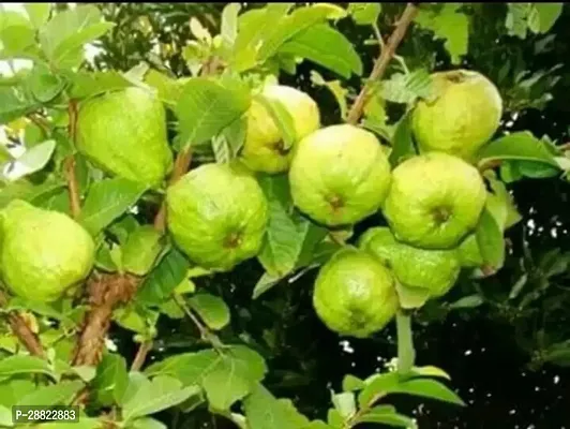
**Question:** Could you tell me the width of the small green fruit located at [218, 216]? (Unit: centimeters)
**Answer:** Just about 7.1 centimeters.

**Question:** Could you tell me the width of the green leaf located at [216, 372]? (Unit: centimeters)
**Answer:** Just about 4.1 centimeters.

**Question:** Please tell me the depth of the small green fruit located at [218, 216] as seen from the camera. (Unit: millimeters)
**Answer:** Maybe 1238 millimeters.

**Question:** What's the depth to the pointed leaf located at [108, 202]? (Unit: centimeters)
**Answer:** Looks like 124.0 centimeters.

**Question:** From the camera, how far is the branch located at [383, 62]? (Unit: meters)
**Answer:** It's 1.268 meters away.

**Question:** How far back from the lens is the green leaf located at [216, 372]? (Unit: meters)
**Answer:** Its depth is about 1.293 meters.

